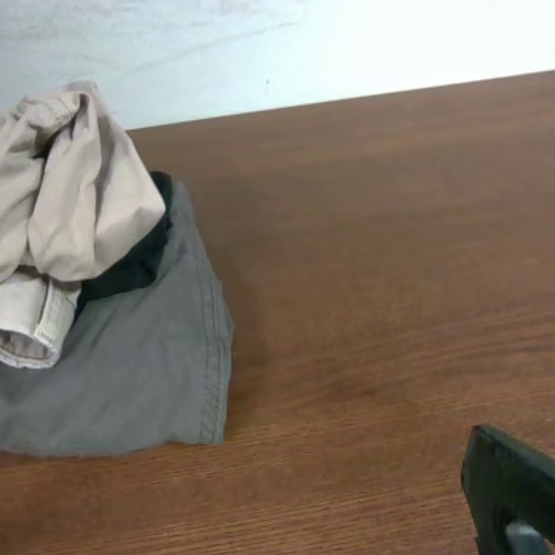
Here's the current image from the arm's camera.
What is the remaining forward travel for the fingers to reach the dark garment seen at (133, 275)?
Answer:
0.194 meters.
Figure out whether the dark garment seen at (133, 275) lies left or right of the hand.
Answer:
Left.
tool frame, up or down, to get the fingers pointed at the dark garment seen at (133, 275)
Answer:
Down.
